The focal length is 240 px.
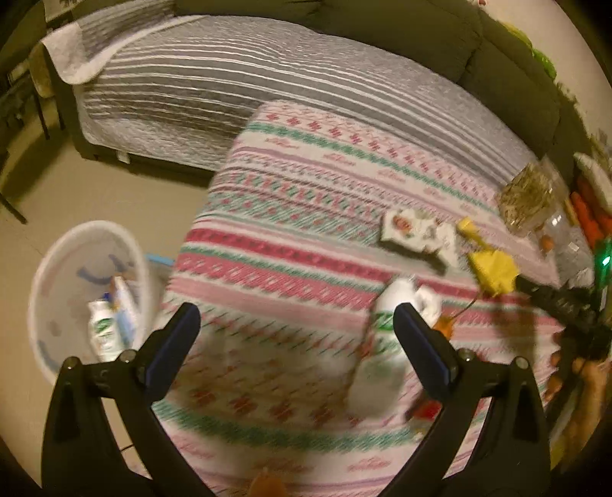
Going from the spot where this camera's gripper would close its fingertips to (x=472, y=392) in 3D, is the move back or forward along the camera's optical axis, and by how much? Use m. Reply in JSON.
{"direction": "back", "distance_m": 0.085}

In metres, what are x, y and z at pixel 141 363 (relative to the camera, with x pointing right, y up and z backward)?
(-0.054, -0.042, -0.060)

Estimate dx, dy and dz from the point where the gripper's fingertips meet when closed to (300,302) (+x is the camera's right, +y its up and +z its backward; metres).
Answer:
(0.003, -0.012, -0.046)

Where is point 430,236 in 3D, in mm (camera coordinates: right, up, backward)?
(142, 5, -222)

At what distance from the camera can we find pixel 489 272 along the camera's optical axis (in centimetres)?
21.3

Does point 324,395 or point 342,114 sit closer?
point 324,395

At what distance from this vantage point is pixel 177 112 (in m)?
0.368

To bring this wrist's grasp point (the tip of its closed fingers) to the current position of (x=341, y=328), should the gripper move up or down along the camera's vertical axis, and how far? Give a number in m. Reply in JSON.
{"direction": "down", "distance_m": 0.034}

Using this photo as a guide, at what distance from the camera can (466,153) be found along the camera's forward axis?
321 mm

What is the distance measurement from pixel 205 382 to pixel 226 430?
3.9 centimetres

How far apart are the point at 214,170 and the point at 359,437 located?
21.11 inches

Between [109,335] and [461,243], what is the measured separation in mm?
435

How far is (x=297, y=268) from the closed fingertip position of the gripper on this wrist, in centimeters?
6.0

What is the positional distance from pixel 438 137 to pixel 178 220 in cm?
59.7

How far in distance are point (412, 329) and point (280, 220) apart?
0.482ft

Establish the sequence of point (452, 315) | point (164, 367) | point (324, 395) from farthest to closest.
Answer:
point (452, 315) → point (324, 395) → point (164, 367)

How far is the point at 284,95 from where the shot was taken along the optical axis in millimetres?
319

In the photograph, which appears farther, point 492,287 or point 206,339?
point 492,287

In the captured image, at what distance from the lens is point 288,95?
318mm

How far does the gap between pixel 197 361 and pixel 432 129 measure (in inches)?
17.41

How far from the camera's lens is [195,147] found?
1.477 ft

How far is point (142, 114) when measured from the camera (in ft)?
1.227

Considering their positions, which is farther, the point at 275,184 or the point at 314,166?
the point at 314,166

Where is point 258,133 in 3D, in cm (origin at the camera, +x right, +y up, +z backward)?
(-4.6, 12.9, -26.1)

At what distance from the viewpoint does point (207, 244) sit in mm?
186

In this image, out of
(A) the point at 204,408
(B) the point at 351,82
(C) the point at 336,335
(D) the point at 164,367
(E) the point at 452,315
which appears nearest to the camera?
(D) the point at 164,367

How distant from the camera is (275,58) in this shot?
319 millimetres
